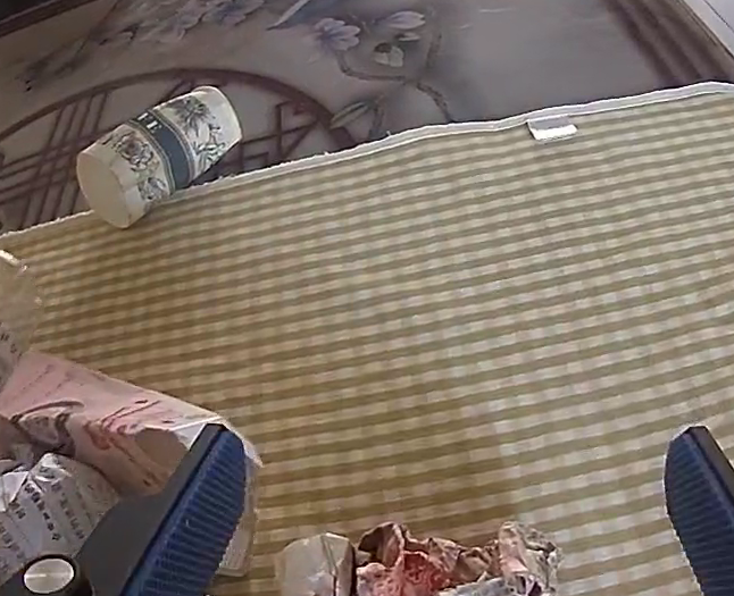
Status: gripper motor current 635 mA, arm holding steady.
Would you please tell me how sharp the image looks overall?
Slightly soft, but clear enough
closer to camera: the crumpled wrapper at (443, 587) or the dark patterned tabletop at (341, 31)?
the crumpled wrapper
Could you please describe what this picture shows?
A gripper with two blue-ridged fingers is held over a yellow-green and white checked cloth, with crumpled paper and wrappers near the bottom and left and a floral paper cup lying on its side near the top left.
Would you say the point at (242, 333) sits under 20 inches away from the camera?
yes
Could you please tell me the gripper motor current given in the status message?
635 mA
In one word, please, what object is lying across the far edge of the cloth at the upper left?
Cup
